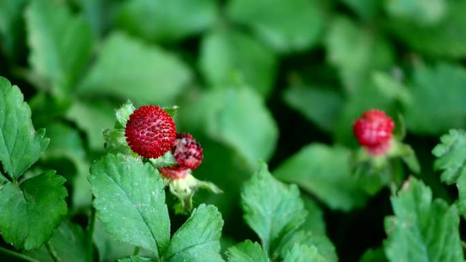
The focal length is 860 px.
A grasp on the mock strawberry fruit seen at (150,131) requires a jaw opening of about 11mm.
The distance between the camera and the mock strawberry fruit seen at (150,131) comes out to 178mm.
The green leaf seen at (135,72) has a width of 20mm.
